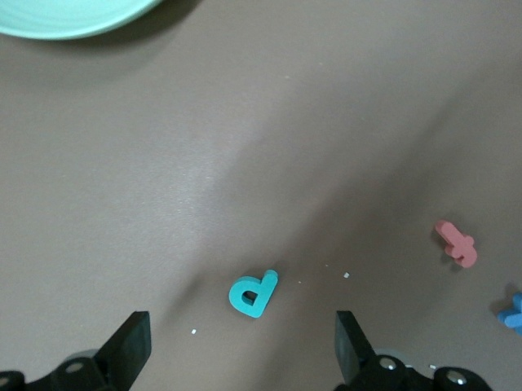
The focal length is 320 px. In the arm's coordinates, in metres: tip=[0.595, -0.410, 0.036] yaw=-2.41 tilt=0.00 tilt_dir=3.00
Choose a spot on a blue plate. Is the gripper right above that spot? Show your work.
Blue plate: pixel (41, 19)
Going straight down, the gripper lands at: (247, 290)
Gap right in the image ≈ -0.117 m
Gap up in the image ≈ 0.169 m
Image right, in the arm's axes = (cos(yaw), sin(yaw)) = (cos(-2.41), sin(-2.41)) = (-0.744, -0.668)
Image up, in the arm's axes = (-sin(yaw), cos(yaw)) = (0.668, -0.744)
Move = gap right × image right + gap up × image up = -0.117 × (-0.744, -0.668) + 0.169 × (0.668, -0.744) = (0.200, -0.048) m
New position = tip + move = (0.595, -0.410) + (0.200, -0.048) = (0.795, -0.458) m
Distance to move = √(0.200² + (-0.048)²) = 0.206 m
Lined up (within 0.02 m)? 0.206 ≥ 0.02, so no
